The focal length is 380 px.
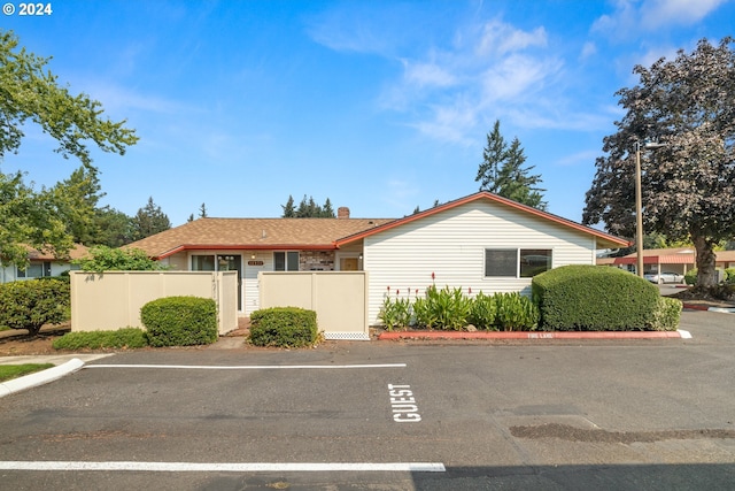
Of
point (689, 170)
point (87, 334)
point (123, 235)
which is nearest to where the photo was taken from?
point (87, 334)

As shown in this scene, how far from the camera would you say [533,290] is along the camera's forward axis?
11484 mm

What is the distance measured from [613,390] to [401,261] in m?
6.83

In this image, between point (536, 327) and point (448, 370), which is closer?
point (448, 370)

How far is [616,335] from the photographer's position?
10.3 metres

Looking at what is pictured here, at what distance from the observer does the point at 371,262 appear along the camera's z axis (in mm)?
11992

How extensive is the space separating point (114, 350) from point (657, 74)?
25535mm

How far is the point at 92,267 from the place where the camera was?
10281 mm

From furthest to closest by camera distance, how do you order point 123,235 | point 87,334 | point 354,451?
point 123,235, point 87,334, point 354,451

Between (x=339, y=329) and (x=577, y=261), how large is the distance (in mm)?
7687

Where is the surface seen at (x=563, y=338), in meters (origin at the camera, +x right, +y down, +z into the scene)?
(5.27, 2.50, 10.35)

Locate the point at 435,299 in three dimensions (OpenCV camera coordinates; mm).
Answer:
(1974, 1560, 11117)

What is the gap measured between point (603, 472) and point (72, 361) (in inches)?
355

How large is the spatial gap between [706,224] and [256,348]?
822 inches

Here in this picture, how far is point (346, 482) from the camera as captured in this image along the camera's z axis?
3.40m

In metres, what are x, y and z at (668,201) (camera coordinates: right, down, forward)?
(13.01, -1.88, 16.61)

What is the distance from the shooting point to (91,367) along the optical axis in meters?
7.49

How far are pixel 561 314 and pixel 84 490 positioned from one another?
10.5 metres

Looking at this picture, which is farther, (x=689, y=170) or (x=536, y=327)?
(x=689, y=170)

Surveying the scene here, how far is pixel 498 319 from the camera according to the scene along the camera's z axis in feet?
35.6

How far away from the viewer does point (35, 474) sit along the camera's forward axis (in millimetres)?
3588

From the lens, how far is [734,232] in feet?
59.1

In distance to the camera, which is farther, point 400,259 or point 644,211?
point 644,211
